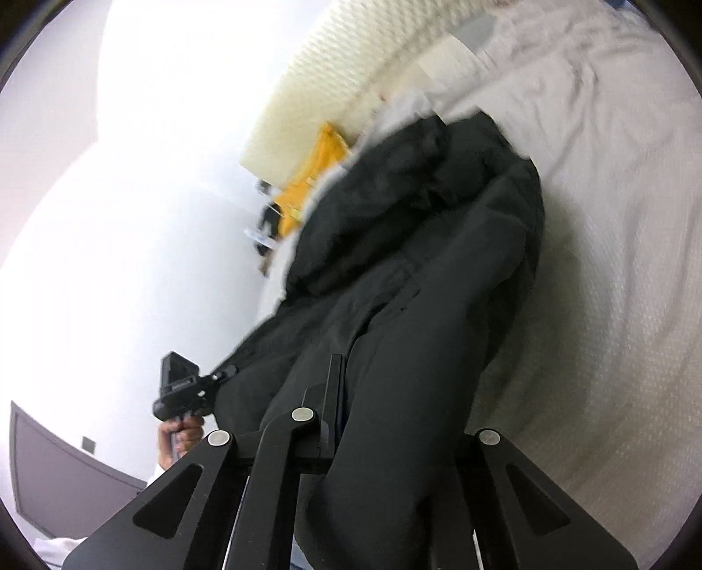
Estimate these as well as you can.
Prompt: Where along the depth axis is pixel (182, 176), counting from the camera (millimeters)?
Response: 1681 mm

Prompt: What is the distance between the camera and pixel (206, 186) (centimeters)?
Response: 176.6 cm

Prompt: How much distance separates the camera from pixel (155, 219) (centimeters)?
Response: 148.6 cm

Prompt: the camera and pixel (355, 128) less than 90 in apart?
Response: Yes

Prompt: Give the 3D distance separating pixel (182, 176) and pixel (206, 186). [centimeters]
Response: 24.0 cm

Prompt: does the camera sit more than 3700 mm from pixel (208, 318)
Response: No

